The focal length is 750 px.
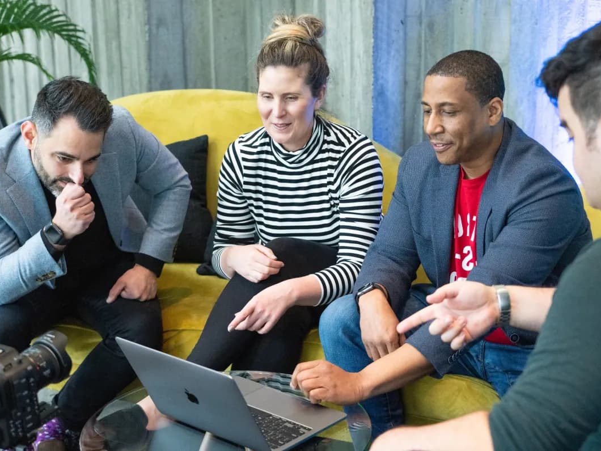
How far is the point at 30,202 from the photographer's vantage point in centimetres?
189

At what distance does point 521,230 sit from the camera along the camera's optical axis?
1540mm

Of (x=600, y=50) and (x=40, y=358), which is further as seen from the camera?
(x=40, y=358)

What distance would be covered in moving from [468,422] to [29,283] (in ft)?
4.37

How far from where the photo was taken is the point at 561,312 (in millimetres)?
756

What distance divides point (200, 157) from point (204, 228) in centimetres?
23

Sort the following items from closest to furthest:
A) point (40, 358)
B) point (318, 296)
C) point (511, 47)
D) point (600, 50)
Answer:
point (600, 50) → point (40, 358) → point (318, 296) → point (511, 47)

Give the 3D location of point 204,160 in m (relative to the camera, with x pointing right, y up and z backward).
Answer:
(-0.31, 0.21, -2.47)

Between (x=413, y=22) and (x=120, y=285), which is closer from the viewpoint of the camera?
(x=120, y=285)

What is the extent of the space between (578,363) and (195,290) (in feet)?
5.22

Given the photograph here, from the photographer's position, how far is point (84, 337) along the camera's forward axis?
2061mm

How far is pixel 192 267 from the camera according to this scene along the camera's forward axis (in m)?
2.43

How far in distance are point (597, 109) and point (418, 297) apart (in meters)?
1.04

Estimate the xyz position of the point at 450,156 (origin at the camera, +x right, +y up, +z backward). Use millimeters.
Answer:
(329, 151, -1656)

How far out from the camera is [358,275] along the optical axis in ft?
5.91

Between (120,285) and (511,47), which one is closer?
(120,285)

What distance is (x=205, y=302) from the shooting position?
212 cm

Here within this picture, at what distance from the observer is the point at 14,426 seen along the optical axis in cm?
117

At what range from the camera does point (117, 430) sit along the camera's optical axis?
4.75 ft

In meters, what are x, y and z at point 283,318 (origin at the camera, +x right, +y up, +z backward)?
(-0.04, -0.22, -1.81)

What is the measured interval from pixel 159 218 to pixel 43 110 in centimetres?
48

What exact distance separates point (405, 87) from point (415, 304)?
1137 mm

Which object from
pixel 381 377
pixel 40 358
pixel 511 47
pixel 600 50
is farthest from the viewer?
pixel 511 47
